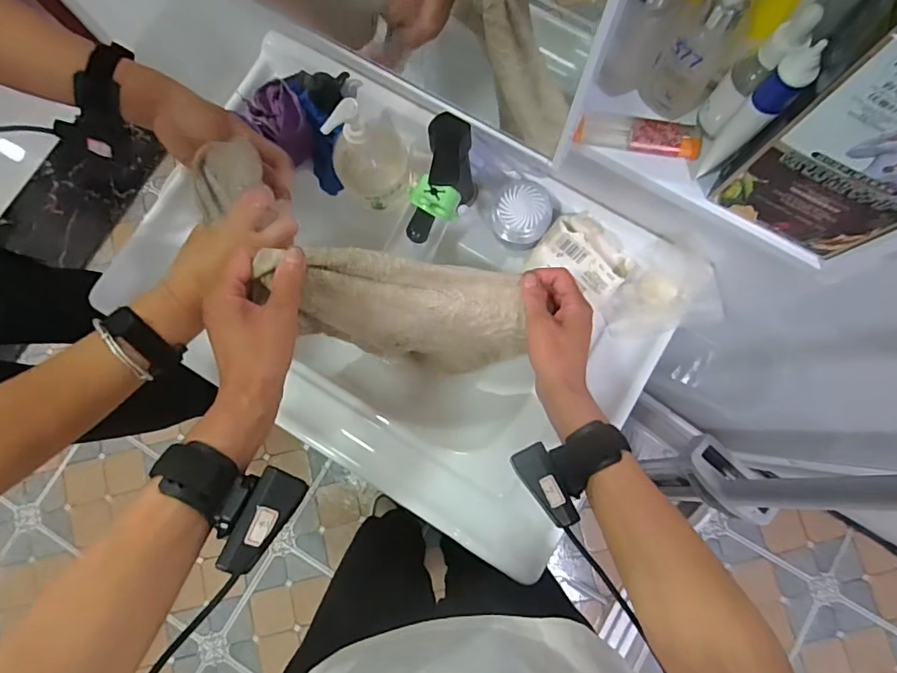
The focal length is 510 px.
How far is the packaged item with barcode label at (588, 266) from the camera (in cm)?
57.0
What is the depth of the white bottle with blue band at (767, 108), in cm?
28.6
